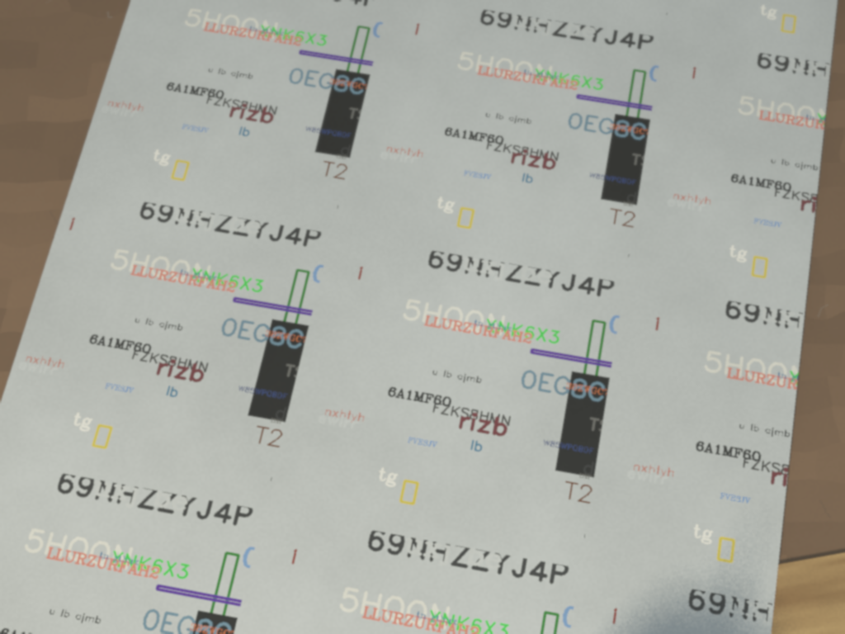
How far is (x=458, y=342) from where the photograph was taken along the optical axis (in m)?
0.458

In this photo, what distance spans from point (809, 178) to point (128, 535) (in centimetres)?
21.5

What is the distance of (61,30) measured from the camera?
504mm

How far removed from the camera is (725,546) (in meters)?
0.433

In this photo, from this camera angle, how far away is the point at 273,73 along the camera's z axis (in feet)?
1.626

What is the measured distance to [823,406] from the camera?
451mm

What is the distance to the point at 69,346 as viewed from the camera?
1.502 feet

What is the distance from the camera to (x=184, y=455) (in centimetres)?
44.4

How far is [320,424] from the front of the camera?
1.469 feet

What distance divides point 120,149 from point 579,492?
6.53 inches

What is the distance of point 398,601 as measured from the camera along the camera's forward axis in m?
0.427

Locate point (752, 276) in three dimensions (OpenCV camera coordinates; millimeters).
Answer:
(92, -11, 466)

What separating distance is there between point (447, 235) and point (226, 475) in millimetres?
93

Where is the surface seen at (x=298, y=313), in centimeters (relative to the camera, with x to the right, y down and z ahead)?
(-3.4, -0.1, 46.2)

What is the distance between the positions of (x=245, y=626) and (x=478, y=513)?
2.62 inches

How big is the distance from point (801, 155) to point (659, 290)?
0.061 meters

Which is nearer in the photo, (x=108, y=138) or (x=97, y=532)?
(x=97, y=532)

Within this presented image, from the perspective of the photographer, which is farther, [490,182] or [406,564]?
[490,182]

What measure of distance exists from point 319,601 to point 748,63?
204 mm

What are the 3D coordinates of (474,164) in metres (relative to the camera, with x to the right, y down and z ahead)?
(0.015, -0.044, 0.482)
